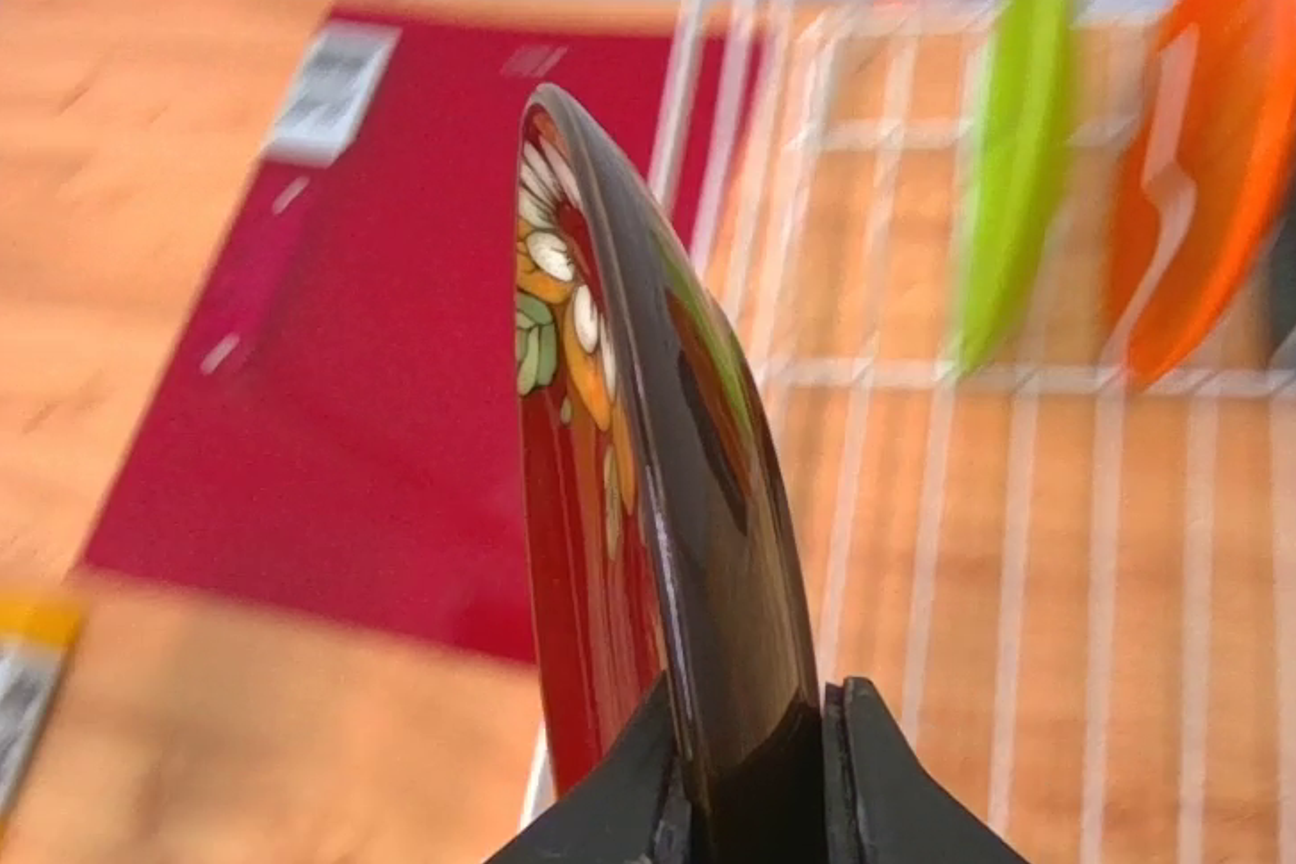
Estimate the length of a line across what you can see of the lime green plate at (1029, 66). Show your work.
Real size ≈ 2.8 cm
Edges: (978, 146), (1067, 160)
Apparent size = √((1067 - 978)² + (160 - 146)²) = 90 px
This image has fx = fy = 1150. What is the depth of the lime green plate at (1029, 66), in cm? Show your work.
Distance from the camera = focal length × real size / apparent size = 1150 × 2.8 / 90 = 35.8 cm
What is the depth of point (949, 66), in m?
0.50
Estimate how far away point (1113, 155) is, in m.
0.47
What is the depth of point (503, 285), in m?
0.51
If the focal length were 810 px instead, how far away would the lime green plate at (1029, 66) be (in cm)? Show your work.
Distance from the camera = focal length × real size / apparent size = 810 × 2.8 / 90 = 25.2 cm
